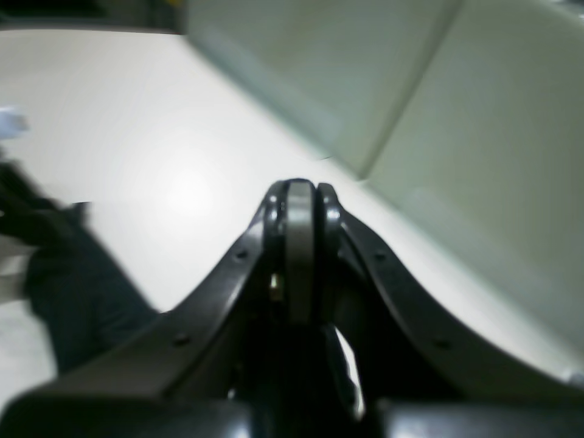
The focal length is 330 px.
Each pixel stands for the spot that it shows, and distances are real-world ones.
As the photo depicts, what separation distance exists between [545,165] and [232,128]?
590 mm

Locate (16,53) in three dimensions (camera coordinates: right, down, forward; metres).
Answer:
(-0.563, -0.339, 0.703)

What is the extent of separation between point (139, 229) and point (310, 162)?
37.4 centimetres

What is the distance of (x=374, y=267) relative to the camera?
0.253 ft

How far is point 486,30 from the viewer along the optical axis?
0.503 meters

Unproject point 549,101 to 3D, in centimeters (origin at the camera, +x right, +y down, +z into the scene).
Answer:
(39.0, -17.8, 48.3)

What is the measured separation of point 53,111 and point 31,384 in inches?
19.06

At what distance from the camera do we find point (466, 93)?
55.3 cm

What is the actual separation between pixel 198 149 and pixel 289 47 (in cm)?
32.5

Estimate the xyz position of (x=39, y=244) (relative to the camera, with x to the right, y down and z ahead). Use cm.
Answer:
(-28.4, 2.9, 38.7)

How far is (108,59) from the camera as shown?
775mm

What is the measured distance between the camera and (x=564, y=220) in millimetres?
524

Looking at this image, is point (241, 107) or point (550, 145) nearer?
point (550, 145)

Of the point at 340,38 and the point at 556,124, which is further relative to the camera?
the point at 340,38

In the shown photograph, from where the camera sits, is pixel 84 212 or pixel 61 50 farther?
pixel 61 50

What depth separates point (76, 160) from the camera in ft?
1.841

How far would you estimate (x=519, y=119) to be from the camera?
517 mm

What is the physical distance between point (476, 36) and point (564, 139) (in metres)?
0.210

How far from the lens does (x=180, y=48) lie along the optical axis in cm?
89.9

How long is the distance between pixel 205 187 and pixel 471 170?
0.481 metres

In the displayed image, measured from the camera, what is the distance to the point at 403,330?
0.060m
